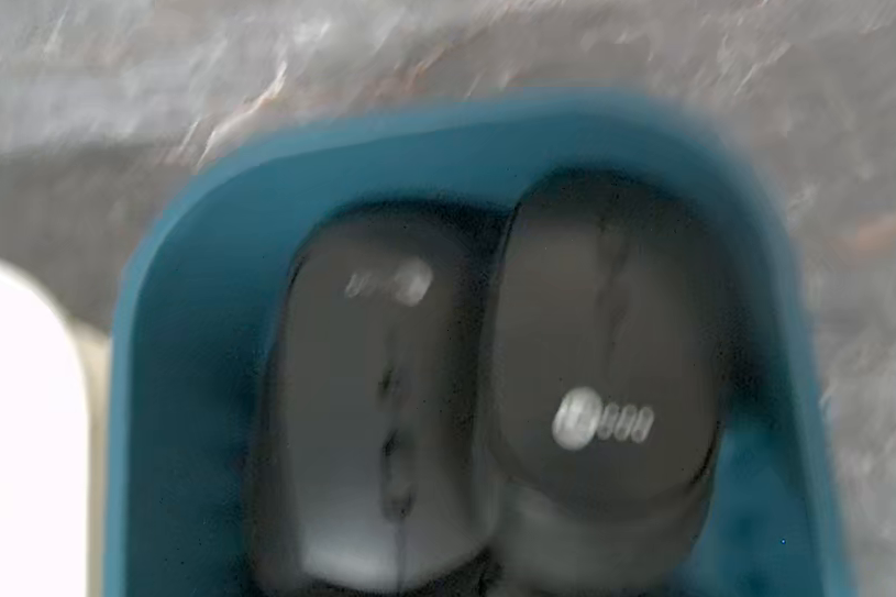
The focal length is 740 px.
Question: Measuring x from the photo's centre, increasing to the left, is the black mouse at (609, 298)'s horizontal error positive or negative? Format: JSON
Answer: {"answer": "negative"}

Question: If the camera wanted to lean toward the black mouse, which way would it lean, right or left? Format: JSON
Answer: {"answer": "right"}

